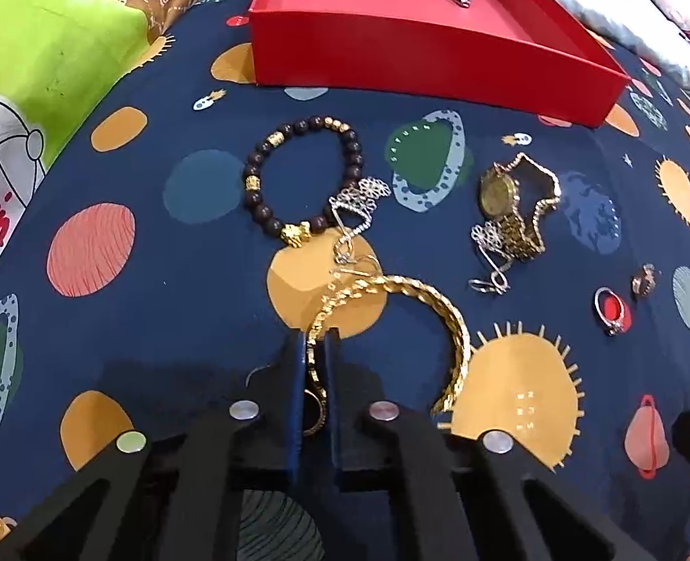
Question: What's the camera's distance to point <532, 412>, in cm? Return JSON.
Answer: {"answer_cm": 12.8}

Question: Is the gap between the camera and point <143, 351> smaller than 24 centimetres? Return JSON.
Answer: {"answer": true}

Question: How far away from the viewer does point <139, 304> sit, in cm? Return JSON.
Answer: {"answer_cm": 12.9}

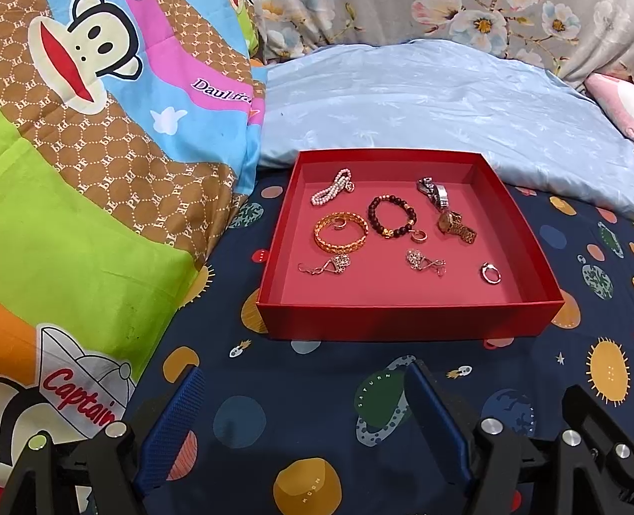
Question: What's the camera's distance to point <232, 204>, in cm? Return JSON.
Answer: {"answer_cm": 39.6}

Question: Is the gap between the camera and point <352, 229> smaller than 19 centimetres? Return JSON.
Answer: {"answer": false}

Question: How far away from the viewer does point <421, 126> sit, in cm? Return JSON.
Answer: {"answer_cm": 43.8}

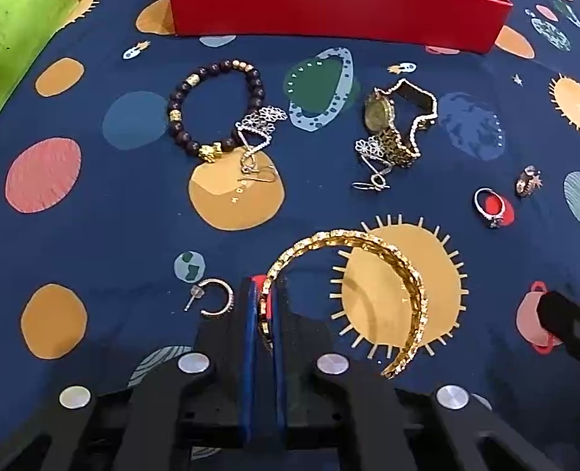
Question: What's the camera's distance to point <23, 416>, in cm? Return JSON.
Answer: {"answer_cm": 12.8}

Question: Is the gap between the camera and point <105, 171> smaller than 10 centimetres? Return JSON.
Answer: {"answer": false}

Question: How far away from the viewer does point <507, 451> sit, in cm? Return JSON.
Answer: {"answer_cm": 5.0}

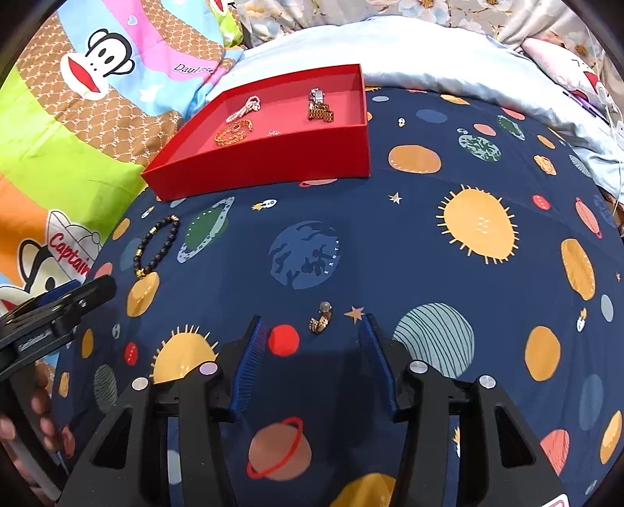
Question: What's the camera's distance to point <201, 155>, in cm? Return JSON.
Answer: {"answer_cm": 18.5}

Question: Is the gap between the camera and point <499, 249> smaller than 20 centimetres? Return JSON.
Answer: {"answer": true}

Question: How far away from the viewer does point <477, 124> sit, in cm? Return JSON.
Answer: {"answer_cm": 21.8}

